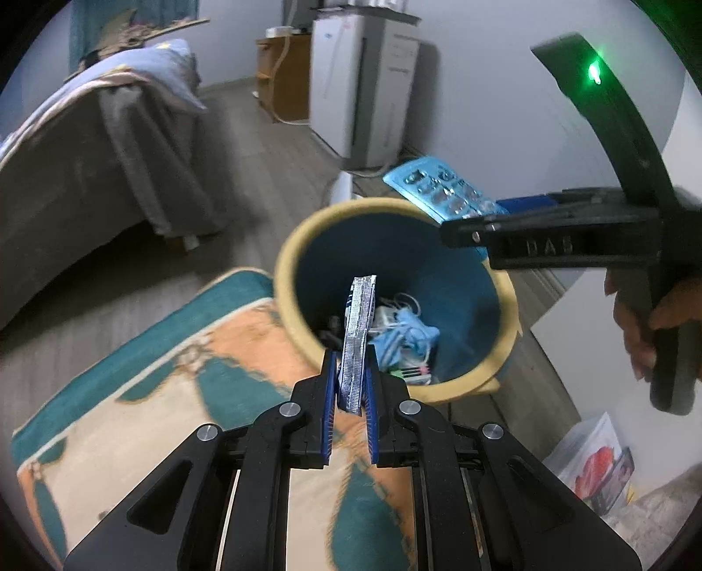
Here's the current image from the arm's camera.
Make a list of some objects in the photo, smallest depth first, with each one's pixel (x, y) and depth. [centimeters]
blue face mask: [410, 333]; 39.8 cm
wooden cabinet: [287, 92]; 107.7 cm

